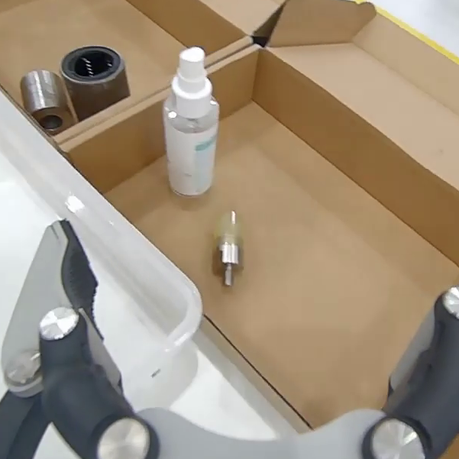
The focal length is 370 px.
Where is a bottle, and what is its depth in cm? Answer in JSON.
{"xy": [189, 129], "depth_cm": 25.7}
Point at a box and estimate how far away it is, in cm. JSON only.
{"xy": [382, 114], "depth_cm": 35.0}
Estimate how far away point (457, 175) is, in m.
0.32
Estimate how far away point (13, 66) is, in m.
0.37
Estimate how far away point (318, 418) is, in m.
0.25
